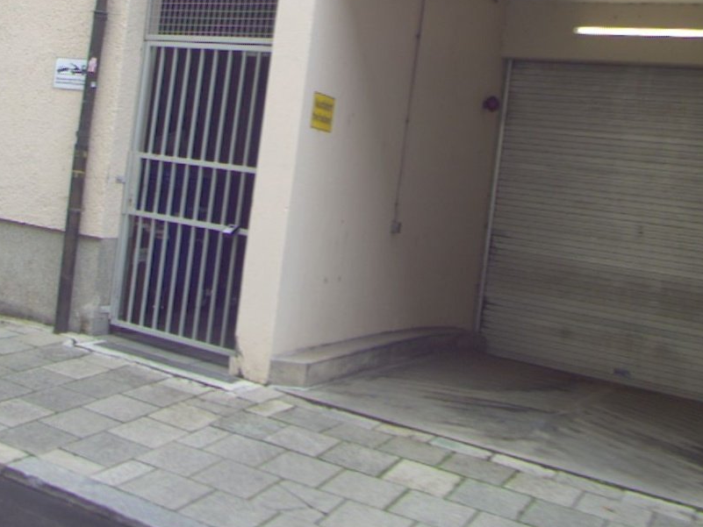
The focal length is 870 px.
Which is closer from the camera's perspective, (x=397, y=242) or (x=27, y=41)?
(x=27, y=41)

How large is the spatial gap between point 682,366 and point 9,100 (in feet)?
23.2

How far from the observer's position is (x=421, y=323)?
8.63m

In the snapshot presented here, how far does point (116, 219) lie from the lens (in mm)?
6689

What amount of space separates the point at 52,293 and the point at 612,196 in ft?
19.6

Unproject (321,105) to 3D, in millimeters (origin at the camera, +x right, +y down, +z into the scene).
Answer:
(-219, -1082, 6113)

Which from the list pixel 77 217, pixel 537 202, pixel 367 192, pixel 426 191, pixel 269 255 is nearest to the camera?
pixel 269 255

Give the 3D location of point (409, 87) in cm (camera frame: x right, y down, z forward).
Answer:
(49, -147, 747)

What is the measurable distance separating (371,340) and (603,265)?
3.56 meters

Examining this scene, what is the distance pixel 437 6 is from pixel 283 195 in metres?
2.84

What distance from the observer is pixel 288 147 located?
234 inches

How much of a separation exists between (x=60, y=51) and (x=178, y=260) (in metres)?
2.15

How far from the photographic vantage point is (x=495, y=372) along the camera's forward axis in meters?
8.01

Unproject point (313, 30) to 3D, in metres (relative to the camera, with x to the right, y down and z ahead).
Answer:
(-0.26, -1.53, 5.82)

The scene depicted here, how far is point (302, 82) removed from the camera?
19.3 ft

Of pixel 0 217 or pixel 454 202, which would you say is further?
pixel 454 202

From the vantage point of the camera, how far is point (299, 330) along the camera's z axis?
6258 millimetres

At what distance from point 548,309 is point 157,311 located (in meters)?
4.37

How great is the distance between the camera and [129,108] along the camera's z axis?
21.7 ft

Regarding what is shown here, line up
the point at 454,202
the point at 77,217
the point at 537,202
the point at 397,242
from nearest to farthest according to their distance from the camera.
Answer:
the point at 77,217
the point at 397,242
the point at 454,202
the point at 537,202

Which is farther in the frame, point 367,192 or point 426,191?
point 426,191

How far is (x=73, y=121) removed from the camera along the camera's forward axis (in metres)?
6.70

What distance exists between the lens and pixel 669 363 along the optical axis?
9460 mm
